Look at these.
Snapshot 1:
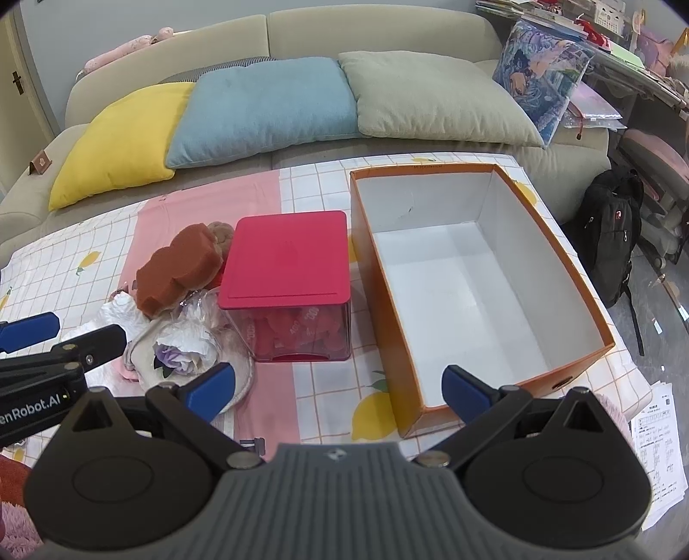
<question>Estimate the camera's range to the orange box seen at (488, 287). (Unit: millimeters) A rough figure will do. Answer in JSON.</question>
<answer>{"result_mm": 413}</answer>
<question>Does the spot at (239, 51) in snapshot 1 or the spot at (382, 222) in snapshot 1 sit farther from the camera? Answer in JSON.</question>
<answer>{"result": "spot at (239, 51) in snapshot 1"}</answer>
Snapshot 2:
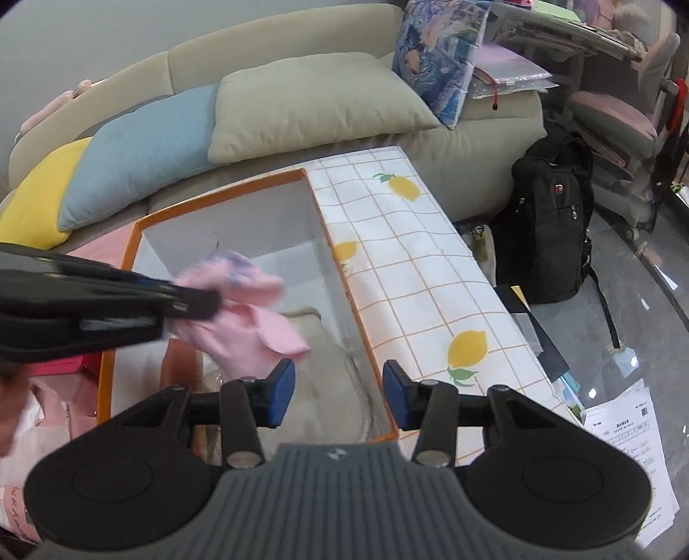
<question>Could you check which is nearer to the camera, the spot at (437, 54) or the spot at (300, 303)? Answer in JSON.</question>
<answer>{"result": "spot at (300, 303)"}</answer>
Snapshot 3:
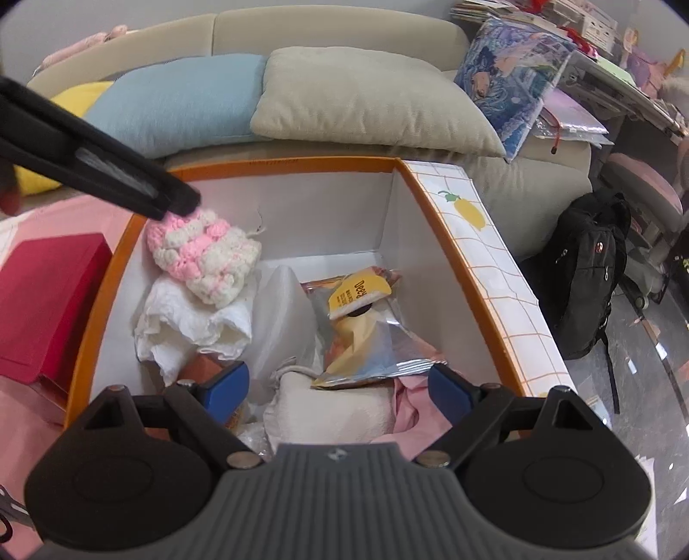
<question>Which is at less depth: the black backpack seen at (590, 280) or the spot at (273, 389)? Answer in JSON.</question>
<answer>{"result": "spot at (273, 389)"}</answer>
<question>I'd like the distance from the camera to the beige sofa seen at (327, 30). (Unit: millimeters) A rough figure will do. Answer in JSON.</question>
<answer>{"result_mm": 859}</answer>
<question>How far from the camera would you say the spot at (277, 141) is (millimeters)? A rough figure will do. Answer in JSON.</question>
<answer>{"result_mm": 494}</answer>
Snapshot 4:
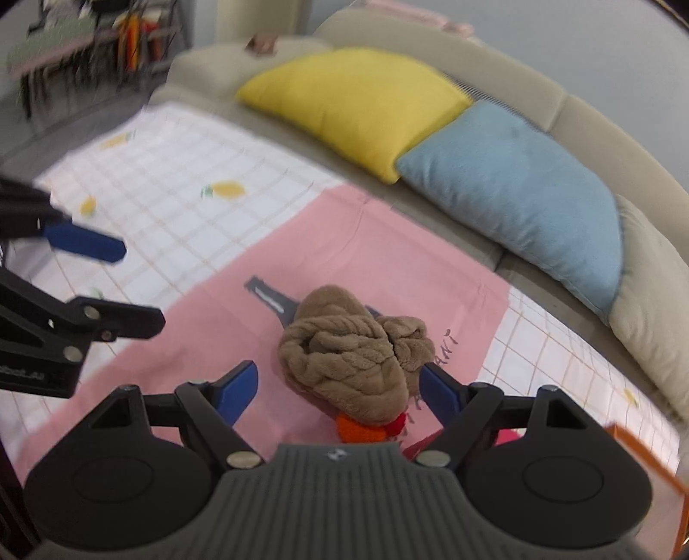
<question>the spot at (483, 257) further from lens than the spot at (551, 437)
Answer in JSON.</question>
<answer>{"result": true}</answer>
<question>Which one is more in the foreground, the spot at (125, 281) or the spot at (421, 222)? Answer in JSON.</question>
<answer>{"result": "spot at (125, 281)"}</answer>
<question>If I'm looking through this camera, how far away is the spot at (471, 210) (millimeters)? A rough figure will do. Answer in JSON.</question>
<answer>{"result_mm": 432}</answer>
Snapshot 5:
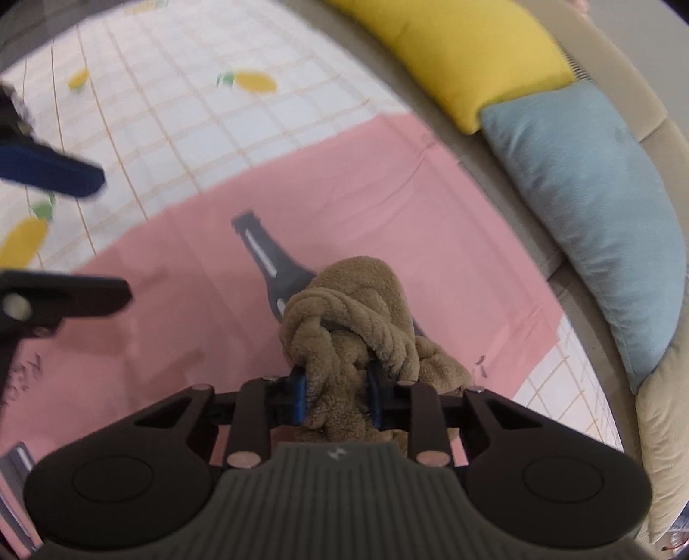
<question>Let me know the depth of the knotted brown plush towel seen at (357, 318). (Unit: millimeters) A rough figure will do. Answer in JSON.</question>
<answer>{"result_mm": 129}</answer>
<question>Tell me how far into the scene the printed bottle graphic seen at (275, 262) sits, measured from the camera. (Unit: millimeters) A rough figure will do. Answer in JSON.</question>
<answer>{"result_mm": 232}</answer>
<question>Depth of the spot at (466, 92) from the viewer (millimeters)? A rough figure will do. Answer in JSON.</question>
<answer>{"result_mm": 293}</answer>
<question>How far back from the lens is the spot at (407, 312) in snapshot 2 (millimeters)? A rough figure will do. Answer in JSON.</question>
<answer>{"result_mm": 350}</answer>
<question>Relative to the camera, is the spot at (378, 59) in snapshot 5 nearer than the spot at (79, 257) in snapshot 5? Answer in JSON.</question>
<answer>{"result": false}</answer>
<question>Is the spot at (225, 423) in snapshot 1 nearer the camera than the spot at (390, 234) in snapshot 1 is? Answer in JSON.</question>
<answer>{"result": true}</answer>
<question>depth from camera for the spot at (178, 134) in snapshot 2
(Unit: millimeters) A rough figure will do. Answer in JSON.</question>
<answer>{"result_mm": 556}</answer>
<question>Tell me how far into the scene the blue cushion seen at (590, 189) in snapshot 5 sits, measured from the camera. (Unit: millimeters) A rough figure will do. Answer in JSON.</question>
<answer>{"result_mm": 267}</answer>
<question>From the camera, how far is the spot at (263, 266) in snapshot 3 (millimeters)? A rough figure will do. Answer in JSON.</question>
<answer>{"result_mm": 322}</answer>
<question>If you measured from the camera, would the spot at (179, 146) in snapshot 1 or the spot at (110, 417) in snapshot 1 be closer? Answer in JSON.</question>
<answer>{"result": "spot at (110, 417) in snapshot 1"}</answer>
